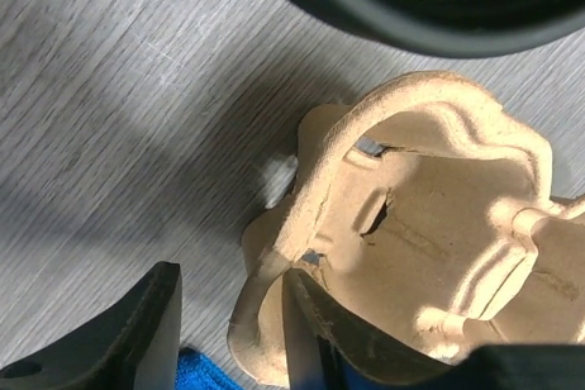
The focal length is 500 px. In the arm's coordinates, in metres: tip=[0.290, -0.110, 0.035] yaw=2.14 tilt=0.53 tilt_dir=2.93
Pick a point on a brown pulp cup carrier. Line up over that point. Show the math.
Brown pulp cup carrier: pixel (438, 237)
Spot straight below the gripper: (230, 276)
Offset right in the picture ~ 0.085 m
Offset up in the picture ~ -0.008 m (measured in the arm's xy plane; from this camera angle, the point appears above the landing spot)
Picture right, in the arm's axes = (cos(yaw), sin(yaw)) = (cos(2.14), sin(2.14)) = (-0.539, 0.842)
Picture up, in the arm's axes = (-sin(yaw), cos(yaw)) = (-0.842, -0.539)
Move = offset right * picture right + offset up * picture up = 0.085 * (-0.539, 0.842) + (-0.008) * (-0.842, -0.539) = (-0.039, 0.076) m
New position = tip + move = (0.290, -0.110) + (-0.039, 0.076) = (0.251, -0.034) m
Length of the move = sqrt((-0.039)**2 + 0.076**2) = 0.085 m
Lined up before moving (within 0.02 m)? 0.085 >= 0.02, so no
